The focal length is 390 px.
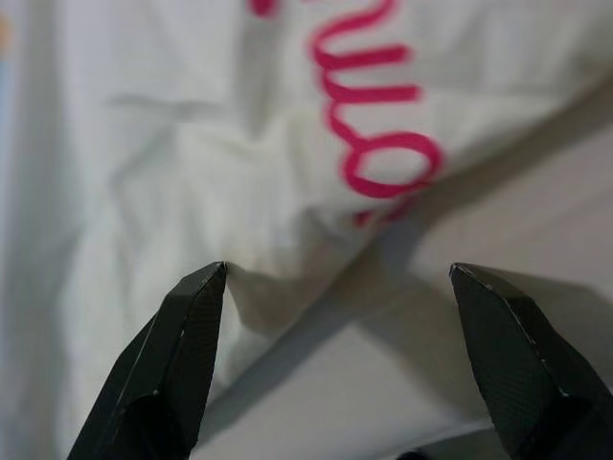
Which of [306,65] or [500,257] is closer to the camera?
[306,65]

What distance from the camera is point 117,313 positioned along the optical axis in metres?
0.14

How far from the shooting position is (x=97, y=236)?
0.14 meters

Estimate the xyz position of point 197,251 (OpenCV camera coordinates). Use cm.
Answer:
(-3.2, 0.6, 11.7)

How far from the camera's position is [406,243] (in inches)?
4.66

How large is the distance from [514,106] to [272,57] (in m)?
0.05

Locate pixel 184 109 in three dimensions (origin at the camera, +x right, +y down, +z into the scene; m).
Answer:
(-0.033, -0.033, 0.108)

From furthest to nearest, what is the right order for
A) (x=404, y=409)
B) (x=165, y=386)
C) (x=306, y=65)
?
(x=404, y=409) → (x=306, y=65) → (x=165, y=386)

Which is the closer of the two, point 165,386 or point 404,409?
point 165,386

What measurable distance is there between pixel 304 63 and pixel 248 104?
17mm

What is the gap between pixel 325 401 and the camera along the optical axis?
0.14 meters

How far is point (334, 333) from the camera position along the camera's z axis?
13.5 cm

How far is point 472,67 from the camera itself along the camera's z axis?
3.06 inches

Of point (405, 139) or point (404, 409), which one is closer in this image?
point (405, 139)

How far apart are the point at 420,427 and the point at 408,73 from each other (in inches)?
4.42

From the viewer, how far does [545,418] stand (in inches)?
2.76

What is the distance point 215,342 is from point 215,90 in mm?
62

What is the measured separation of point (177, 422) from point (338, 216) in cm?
5.5

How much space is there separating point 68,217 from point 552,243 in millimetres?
154

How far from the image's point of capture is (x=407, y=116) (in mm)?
84

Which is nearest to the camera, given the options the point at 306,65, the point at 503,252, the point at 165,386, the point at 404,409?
the point at 165,386

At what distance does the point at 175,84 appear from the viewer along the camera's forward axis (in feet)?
0.35

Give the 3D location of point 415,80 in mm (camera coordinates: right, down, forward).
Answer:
(23, -31, 83)
